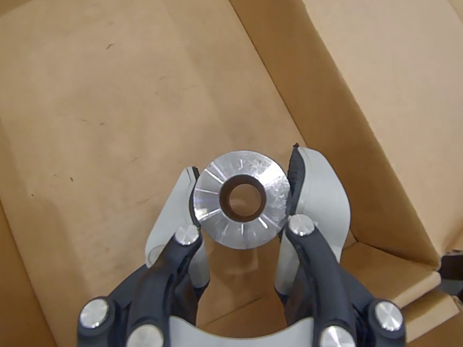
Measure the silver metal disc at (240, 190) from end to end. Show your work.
Physical span ≈ 4.1 cm
Edges: (235, 248), (245, 150)
Span in pixels = √((245 − 235)² + (248 − 150)²) = 99 px
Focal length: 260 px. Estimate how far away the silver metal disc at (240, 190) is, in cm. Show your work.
Depth = focal length × physical span / span in pixels = 260 × 4.1 / 99 = 10.8 cm
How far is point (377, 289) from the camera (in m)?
0.111
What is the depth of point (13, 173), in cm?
16.5
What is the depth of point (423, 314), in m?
0.098
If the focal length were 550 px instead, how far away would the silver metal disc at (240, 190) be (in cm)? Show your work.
Depth = focal length × physical span / span in pixels = 550 × 4.1 / 99 = 22.8 cm
